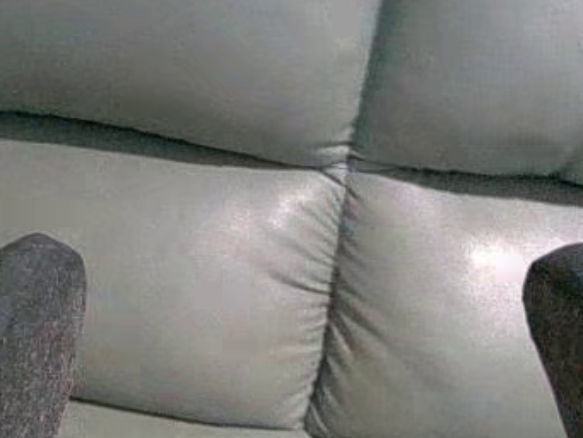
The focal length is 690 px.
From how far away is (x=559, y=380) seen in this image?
96 millimetres

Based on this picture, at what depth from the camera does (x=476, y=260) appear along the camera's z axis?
64.2cm

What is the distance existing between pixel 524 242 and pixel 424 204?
0.312 feet

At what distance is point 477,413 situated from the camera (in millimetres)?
635

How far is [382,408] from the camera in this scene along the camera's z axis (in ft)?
2.098

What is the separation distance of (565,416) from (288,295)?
1.791ft

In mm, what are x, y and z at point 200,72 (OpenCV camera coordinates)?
(-76, -123, 581)

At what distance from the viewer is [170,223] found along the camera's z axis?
2.007ft

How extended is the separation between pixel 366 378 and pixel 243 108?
26.8cm

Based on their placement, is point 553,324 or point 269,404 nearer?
point 553,324

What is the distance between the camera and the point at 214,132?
0.618m

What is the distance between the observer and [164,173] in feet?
2.044

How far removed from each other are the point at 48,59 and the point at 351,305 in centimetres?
34.4

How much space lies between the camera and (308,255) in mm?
646

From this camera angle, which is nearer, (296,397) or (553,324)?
(553,324)

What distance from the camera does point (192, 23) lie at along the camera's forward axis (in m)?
0.561

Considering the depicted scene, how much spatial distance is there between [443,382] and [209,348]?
212mm

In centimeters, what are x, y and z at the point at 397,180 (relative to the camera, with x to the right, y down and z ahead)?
(9.9, -3.6, 65.8)

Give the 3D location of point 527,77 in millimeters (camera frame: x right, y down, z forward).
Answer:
(198, -119, 596)

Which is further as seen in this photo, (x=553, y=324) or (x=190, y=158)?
(x=190, y=158)

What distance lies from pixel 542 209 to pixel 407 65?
0.617 feet
